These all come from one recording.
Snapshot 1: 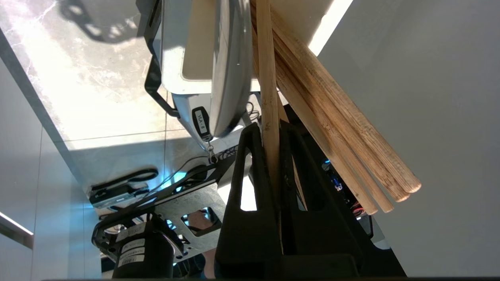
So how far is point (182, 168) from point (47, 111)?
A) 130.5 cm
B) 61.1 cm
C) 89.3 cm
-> B
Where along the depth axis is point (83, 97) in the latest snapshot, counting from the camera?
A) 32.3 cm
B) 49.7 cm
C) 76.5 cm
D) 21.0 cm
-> C
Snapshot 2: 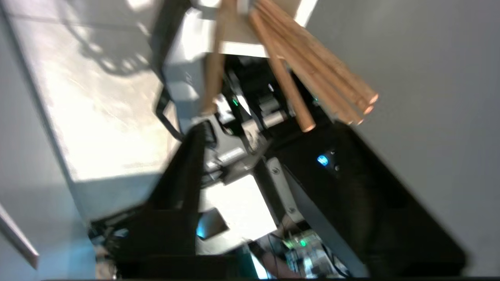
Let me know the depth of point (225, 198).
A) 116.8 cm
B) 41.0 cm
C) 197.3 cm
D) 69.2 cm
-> B
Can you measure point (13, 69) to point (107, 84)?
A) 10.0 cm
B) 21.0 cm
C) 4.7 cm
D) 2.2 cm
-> B
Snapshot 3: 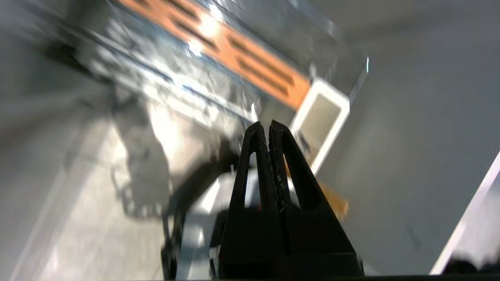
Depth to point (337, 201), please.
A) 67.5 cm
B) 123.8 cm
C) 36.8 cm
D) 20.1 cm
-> C
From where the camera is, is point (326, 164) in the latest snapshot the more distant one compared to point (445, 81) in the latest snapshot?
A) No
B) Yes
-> B
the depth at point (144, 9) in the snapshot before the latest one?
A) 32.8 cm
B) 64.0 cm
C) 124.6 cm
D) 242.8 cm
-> B
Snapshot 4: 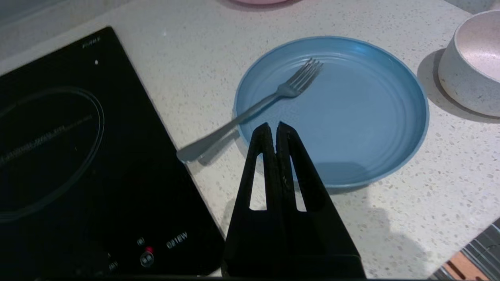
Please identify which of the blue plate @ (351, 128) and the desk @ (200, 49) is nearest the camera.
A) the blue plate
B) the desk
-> A
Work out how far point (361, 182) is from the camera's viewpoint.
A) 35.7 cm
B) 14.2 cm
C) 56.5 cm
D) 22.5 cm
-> D
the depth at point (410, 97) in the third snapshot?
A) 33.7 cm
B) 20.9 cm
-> A
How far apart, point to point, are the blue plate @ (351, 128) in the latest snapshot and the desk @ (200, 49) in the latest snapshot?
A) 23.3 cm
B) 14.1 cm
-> A
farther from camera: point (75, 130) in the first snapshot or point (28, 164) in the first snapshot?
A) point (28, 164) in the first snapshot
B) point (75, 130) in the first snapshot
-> B
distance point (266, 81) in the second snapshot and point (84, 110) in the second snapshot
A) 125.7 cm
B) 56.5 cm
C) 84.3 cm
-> B
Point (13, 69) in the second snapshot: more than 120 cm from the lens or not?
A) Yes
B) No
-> B
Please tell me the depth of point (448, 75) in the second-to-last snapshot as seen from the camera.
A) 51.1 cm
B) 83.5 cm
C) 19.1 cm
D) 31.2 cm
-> D
